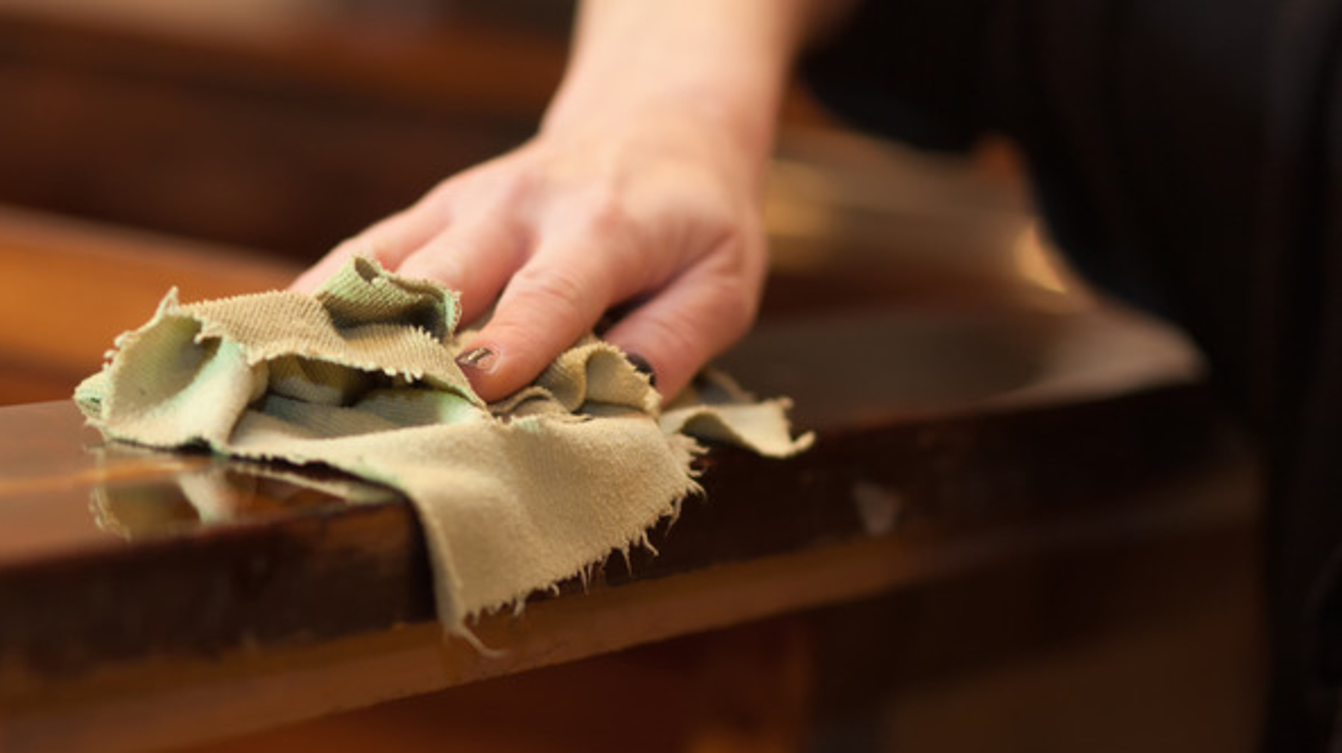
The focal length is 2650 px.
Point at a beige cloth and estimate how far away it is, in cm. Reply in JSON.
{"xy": [422, 428], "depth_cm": 69.8}
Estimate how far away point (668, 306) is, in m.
0.82
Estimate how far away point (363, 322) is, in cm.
72.7
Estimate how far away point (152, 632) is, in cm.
63.1
